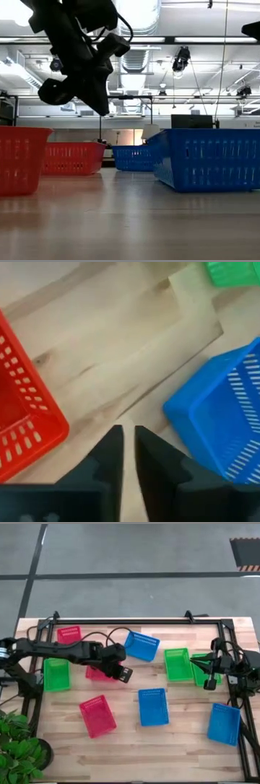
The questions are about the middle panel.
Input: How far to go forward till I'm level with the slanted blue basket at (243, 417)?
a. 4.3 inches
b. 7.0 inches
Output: b
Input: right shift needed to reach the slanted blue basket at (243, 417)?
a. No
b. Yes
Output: b
